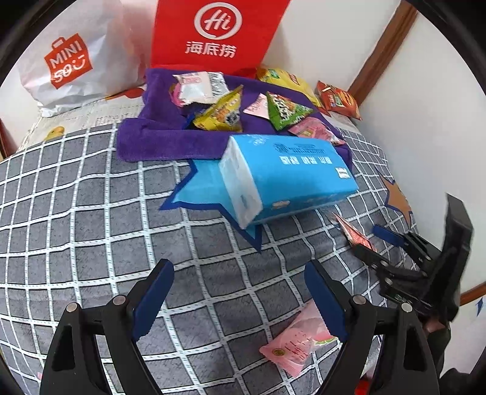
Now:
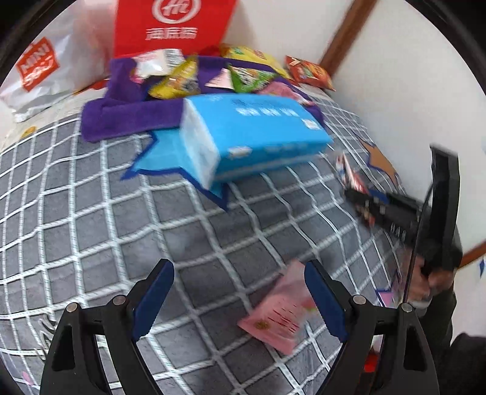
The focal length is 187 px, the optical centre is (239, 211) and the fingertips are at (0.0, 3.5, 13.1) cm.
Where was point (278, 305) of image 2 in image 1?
[294, 337]
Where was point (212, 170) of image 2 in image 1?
[251, 215]
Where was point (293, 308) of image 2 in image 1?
[306, 340]
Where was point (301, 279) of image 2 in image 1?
[316, 317]
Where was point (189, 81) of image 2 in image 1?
[231, 114]
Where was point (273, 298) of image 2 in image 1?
[290, 330]
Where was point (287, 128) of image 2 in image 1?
[321, 178]
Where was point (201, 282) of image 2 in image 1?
[234, 315]
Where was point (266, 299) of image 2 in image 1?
[285, 331]
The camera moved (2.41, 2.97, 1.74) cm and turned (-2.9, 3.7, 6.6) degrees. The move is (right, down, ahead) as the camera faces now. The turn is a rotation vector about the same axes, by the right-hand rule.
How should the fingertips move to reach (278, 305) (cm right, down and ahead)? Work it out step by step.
Same point in image 1: (294, 337)
Lens distortion: too large to triangulate
Estimated depth ≈ 12.8 cm
Right of the camera ≈ 3.0 cm
Down from the camera ≈ 7.2 cm
Offset = (right, down, depth) - fingertips = (3.0, 7.2, 12.8) - (0.0, 3.5, 13.1) = (3.0, 3.7, -0.3) cm
Between the fingers? no
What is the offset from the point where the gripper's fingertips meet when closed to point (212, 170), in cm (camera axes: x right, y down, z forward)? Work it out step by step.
Same point in image 1: (251, 215)
Lens distortion: small
With the camera's turn undone = (251, 215) rotated by (2.9, -3.7, -6.6) degrees = (239, 205)
Parallax in y = 205 - 170 = 35 px
Pixels from centre = 205 - 211 = -6 px
Depth = (focal length × move down - pixels from centre × move ahead) / parallax = (187 × 2.97 - (-6) × 1.74) / 35 = (555.39 - (-10.44)) / 35 = 565.83 / 35 = 16.2 cm
Right of the camera = (x - centre x) × depth / focal length = (212 - 239) × 16.2 / 187 = -2.3 cm
Down from the camera = (y - centre y) × depth / focal length = (170 - 211) × 16.2 / 187 = -3.6 cm
Offset = (right, down, depth) - fingertips = (-2.3, -3.6, 16.2) - (0.0, 3.5, 13.1) = (-2.3, -7.1, 3.1) cm
Between the fingers? no
